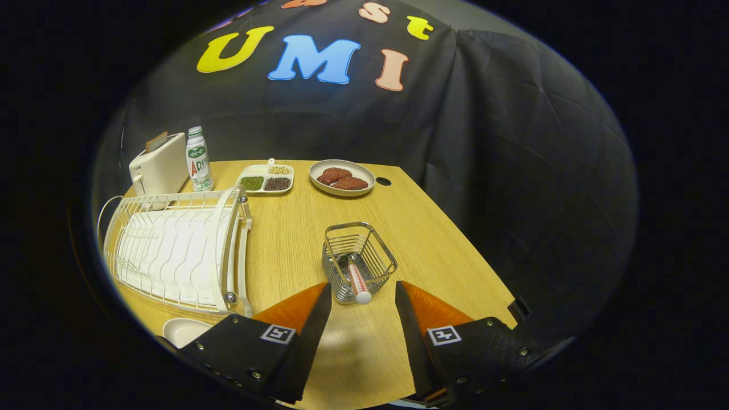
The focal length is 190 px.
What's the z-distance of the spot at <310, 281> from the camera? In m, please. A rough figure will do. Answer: 0.28 meters
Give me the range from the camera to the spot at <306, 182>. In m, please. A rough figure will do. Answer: 0.52 meters
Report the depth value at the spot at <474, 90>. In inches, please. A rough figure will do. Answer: 27 inches
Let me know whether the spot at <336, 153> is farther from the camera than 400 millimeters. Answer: yes
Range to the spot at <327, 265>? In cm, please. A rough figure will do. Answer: 29 centimeters
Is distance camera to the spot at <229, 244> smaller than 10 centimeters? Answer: no
